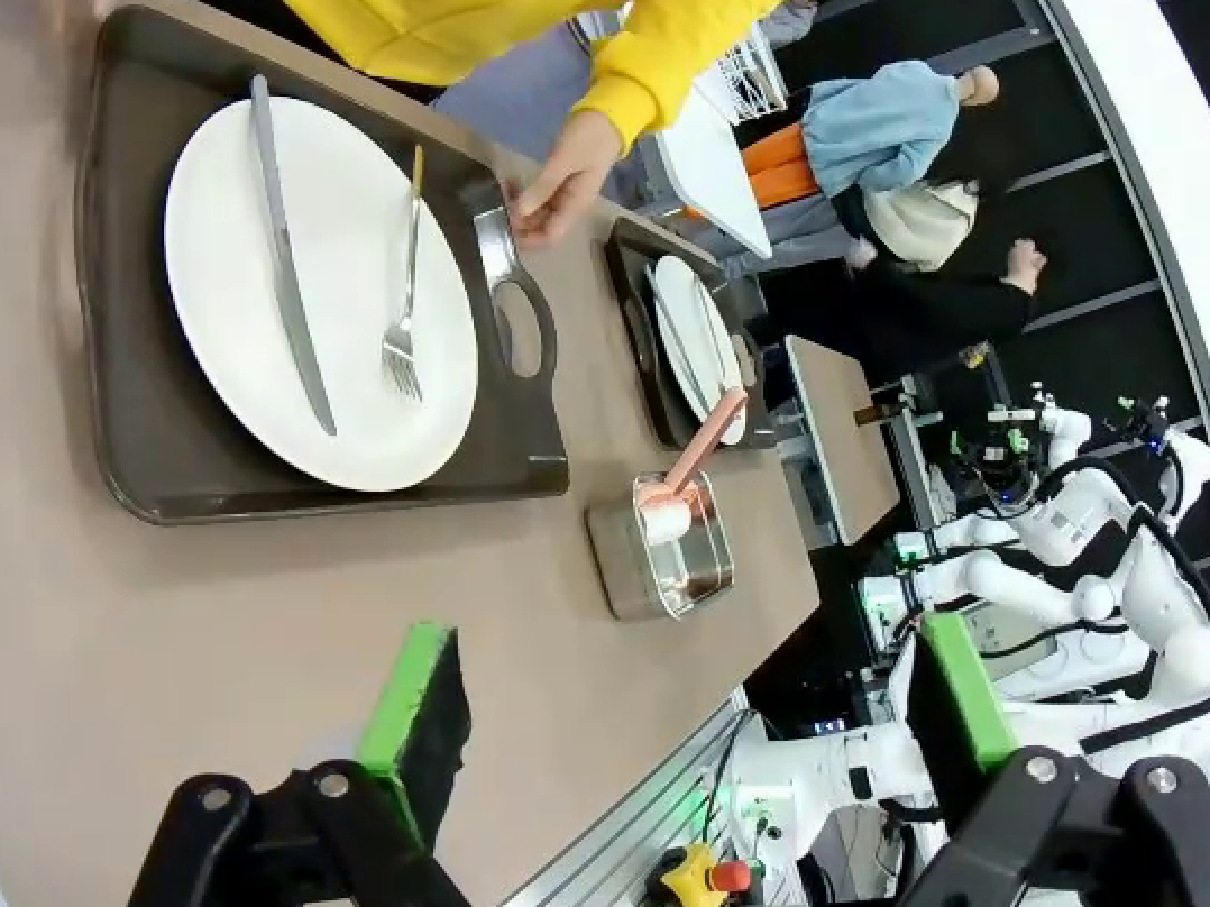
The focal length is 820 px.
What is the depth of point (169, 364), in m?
0.351
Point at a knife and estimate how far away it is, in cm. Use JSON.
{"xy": [288, 288], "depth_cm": 43.2}
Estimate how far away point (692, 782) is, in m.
0.996
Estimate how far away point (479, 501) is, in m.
0.550
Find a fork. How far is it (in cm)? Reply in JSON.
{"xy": [398, 360], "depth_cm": 50.8}
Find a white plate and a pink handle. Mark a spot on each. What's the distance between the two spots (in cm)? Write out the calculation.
White plate: pixel (349, 196), depth ≈ 51.7 cm
Pink handle: pixel (732, 400), depth ≈ 70.3 cm
Difference across the image ≈ 30.6 cm
Depth difference = 70.3 − 51.7 = 18.6 cm
Distance = √(difference across the image² + depth difference²) = √(30.6² + 18.6²) = 35.8 cm
